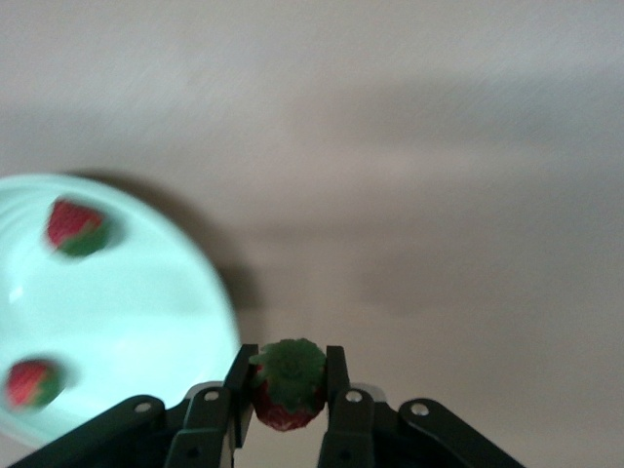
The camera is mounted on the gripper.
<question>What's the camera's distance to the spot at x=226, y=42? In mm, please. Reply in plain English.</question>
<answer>About 196 millimetres from the camera.</answer>
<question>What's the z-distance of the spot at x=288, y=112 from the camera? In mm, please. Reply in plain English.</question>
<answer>206 millimetres.</answer>
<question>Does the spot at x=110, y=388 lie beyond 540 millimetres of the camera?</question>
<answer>nope</answer>
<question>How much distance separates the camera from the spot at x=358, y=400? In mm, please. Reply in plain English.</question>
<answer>I'd say 116 millimetres.</answer>
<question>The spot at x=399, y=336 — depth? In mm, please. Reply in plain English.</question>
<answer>It's 249 millimetres away.</answer>
